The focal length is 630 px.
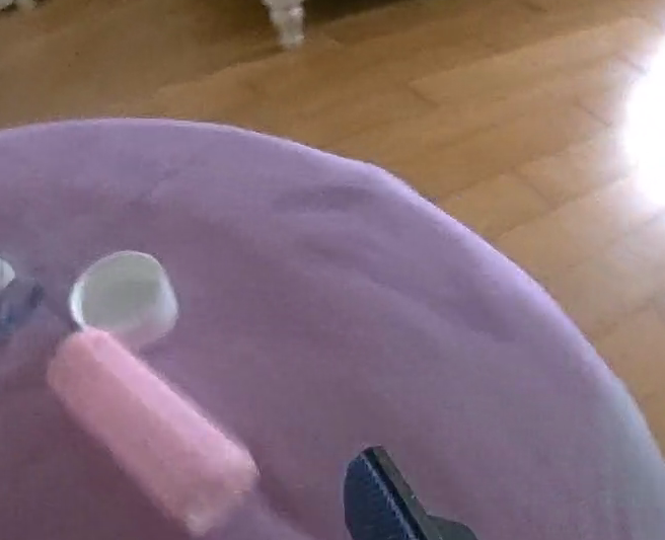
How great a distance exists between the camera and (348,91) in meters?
1.445

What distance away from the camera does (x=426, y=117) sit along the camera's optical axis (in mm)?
1353

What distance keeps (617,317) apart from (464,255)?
0.852m

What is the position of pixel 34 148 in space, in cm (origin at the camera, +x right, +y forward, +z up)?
(-15.4, 30.1, 6.7)

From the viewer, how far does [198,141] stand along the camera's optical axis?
28.9 centimetres

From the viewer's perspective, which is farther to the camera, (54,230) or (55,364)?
(54,230)

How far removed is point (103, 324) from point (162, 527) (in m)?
0.080

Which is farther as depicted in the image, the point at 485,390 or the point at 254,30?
the point at 254,30

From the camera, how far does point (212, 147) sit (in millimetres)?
283

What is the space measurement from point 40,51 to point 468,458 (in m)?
2.124

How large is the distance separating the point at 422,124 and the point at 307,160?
112.1cm

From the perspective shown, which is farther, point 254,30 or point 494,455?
point 254,30

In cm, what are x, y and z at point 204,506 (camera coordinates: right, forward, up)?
(-3.2, 15.7, -6.3)

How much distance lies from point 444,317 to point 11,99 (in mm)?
1798

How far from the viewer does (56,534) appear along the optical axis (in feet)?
0.530

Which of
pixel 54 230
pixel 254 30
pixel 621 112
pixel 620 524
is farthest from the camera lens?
pixel 254 30

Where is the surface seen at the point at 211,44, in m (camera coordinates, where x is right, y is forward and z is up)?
(-0.318, 1.695, 0.650)

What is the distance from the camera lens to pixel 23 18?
213.4 centimetres

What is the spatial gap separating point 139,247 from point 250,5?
5.973 feet

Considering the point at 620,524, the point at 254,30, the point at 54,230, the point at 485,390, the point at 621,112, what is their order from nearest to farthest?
the point at 620,524 < the point at 485,390 < the point at 54,230 < the point at 621,112 < the point at 254,30

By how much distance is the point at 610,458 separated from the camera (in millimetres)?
165

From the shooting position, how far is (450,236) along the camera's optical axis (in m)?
0.230

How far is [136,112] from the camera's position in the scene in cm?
147.3
